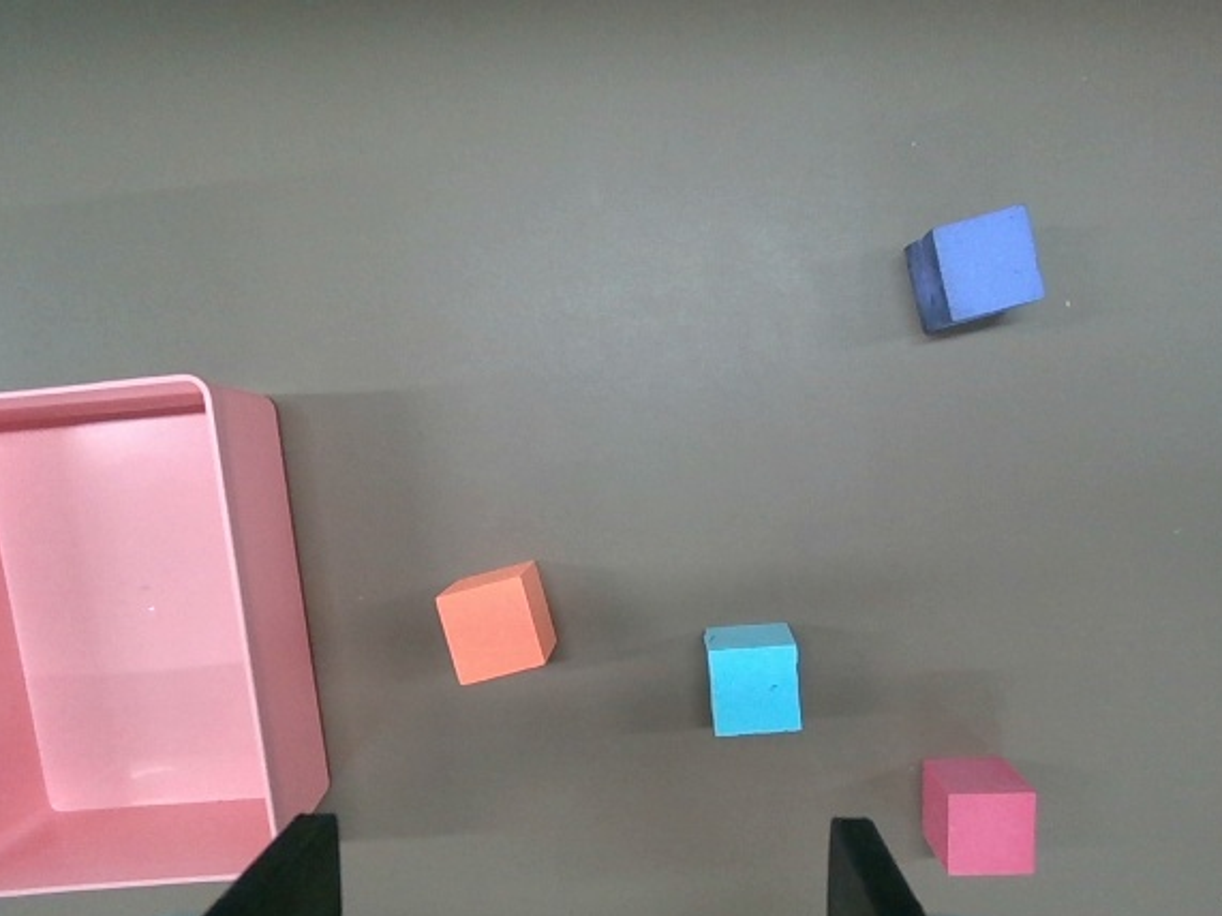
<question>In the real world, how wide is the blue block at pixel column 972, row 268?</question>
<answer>7.5 cm wide.</answer>
